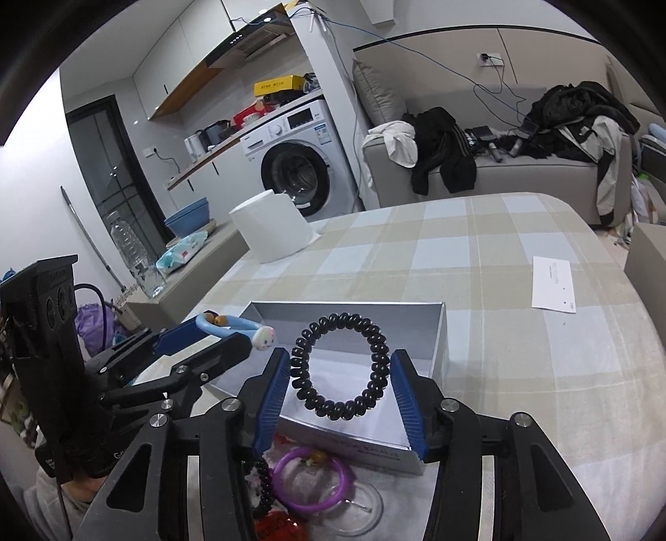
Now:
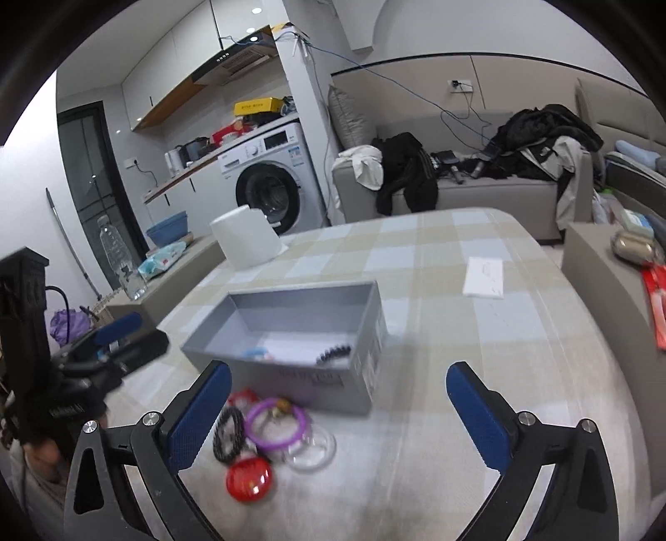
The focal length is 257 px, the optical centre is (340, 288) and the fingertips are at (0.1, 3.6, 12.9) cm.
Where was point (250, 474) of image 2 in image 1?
[282, 531]
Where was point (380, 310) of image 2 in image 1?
[446, 339]
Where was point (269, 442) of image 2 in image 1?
[302, 504]
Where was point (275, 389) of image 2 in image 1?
[310, 441]
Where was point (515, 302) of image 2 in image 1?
[589, 320]
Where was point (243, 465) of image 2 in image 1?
[273, 521]
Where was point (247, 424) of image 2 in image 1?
[276, 477]
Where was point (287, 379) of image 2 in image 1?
[326, 440]
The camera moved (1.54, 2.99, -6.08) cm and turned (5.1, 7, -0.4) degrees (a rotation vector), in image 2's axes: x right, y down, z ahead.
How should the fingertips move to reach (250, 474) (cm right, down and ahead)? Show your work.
Match in image 1: (282, 531)
Lens distortion: too large to triangulate
Estimated depth ≈ 14.8 cm
Right of the camera ≈ -6.8 cm
Down from the camera ≈ 14.1 cm
Offset = (right, down, depth) - fingertips = (-6.8, 14.1, 14.8) - (0.1, 3.6, 12.9) = (-6.9, 10.5, 1.9) cm
Would the fingertips close on that exact spot? no
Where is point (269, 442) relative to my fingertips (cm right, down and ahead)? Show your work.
Match in image 1: (302, 504)
Lens distortion: too large to triangulate
Estimated depth ≈ 16.2 cm
Right of the camera ≈ -5.3 cm
Down from the camera ≈ 11.5 cm
Offset = (right, down, depth) - fingertips = (-5.3, 11.5, 16.2) - (0.1, 3.6, 12.9) = (-5.4, 7.9, 3.3) cm
Would the fingertips close on that exact spot? no
